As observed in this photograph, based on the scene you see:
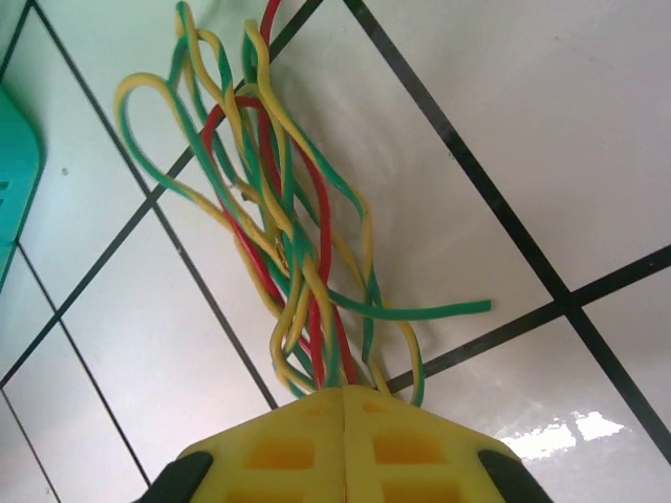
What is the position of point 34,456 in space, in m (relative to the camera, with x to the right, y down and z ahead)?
(-0.185, 0.123, 0.251)

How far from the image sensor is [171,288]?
160 millimetres

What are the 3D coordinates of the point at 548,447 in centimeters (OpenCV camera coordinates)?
(5.4, 4.9, 10.4)

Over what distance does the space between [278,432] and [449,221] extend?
0.07 metres

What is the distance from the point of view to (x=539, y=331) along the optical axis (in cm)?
10.0

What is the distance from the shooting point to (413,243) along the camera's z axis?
4.35 inches

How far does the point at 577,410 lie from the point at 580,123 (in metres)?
0.07

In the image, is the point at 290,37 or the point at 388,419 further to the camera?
the point at 290,37

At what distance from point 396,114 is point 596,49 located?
0.04 metres

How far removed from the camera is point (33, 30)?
17.0cm

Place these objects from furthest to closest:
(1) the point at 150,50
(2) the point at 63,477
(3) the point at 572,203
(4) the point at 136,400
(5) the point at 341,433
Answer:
1. (2) the point at 63,477
2. (4) the point at 136,400
3. (1) the point at 150,50
4. (3) the point at 572,203
5. (5) the point at 341,433

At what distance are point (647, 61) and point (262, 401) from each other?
143 mm

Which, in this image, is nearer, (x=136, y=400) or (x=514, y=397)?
(x=514, y=397)

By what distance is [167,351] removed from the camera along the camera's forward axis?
16.9 cm

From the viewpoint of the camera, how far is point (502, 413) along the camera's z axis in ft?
0.35

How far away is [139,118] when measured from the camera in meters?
0.15

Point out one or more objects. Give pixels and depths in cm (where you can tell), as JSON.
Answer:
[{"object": "cables", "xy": [305, 263]}, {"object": "table", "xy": [504, 135], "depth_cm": 9.5}]

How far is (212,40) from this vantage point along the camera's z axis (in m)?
0.11
